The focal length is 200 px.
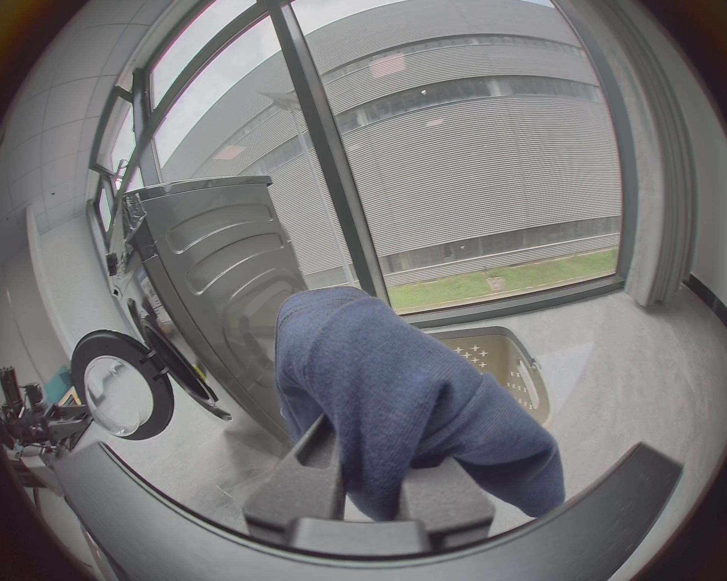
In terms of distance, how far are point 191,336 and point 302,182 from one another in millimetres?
757

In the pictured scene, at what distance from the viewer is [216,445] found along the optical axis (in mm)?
598

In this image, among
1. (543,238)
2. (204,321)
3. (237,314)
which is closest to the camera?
(204,321)

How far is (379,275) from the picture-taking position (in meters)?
0.925

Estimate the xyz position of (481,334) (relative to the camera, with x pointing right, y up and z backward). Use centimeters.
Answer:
(25.9, -9.9, -39.2)

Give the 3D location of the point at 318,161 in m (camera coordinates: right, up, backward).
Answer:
(-0.173, 0.490, -0.657)

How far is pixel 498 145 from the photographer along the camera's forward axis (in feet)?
1.942

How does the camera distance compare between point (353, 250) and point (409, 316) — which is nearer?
point (353, 250)

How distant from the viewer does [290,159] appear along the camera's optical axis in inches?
29.18

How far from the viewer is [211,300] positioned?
31.2 centimetres

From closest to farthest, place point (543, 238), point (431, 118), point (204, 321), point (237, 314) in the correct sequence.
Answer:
point (204, 321)
point (237, 314)
point (431, 118)
point (543, 238)

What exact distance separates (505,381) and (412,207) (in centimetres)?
72.1

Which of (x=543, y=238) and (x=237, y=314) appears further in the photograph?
(x=543, y=238)

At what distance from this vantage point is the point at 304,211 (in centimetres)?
85.0

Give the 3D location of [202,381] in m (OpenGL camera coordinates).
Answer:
(-0.391, -0.223, -0.364)

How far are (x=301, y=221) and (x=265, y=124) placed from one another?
1.666 feet

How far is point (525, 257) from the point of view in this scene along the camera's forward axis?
2.523ft

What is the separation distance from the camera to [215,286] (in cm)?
32.5

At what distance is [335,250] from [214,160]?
898mm

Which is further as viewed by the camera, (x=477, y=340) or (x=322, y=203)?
(x=322, y=203)

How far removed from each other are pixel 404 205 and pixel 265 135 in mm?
726

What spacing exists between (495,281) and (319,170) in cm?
96.4

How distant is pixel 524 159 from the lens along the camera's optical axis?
585 millimetres
